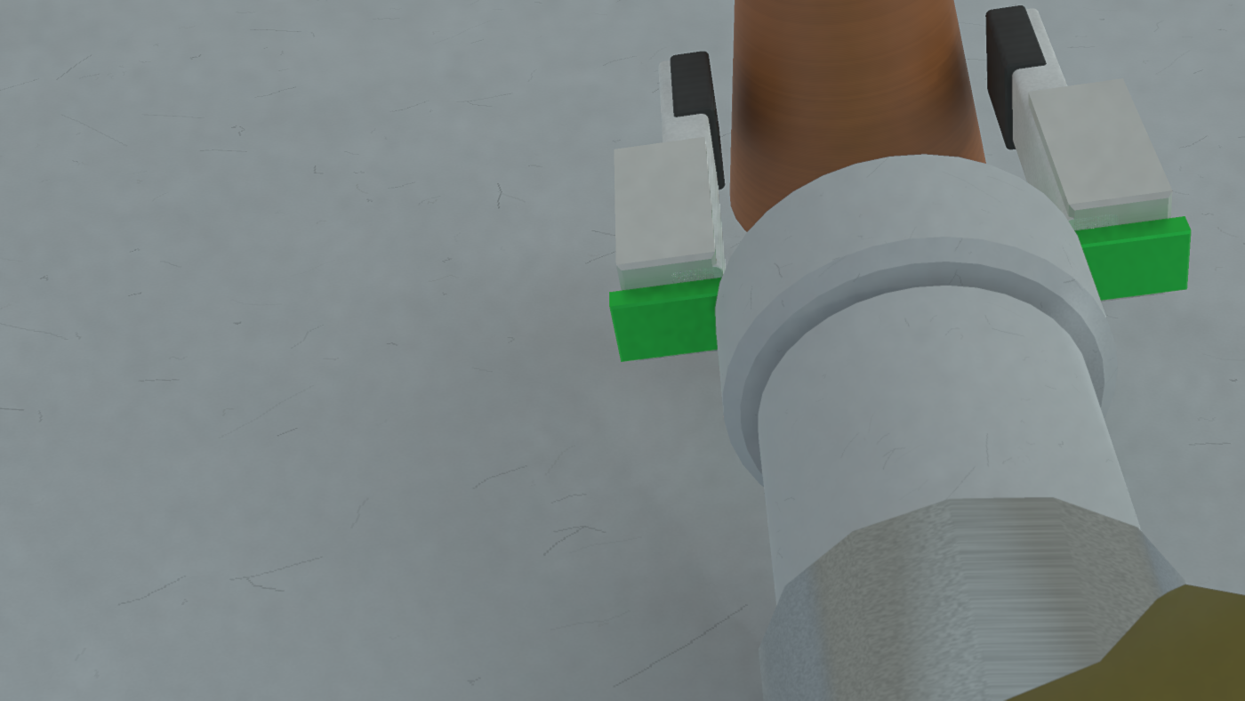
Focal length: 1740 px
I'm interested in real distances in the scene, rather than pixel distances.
Measure the straight-line distance from the spot at pixel column 886, row 634 to the spot at pixel column 1026, row 416. Roughly is fine.
6 centimeters.
how far away is the spot at pixel column 635, row 296 from the camera in this shot
Roughly is fine.
37 centimeters.
Check the photo: how much farther is the spot at pixel column 1090, row 355 than the spot at pixel column 886, row 634? Roughly is fine.
8 centimeters.
Roughly how much farther back than the spot at pixel column 1026, row 416 is the spot at pixel column 702, row 524? Roughly is fine.
13 centimeters.
I'd like the distance from the camera to the spot at pixel column 1088, row 680. Roughly is fine.
24 centimeters.
Where along the depth axis is the spot at pixel column 1069, row 441, counting from the camera? Roughly is fine.
30 centimeters.
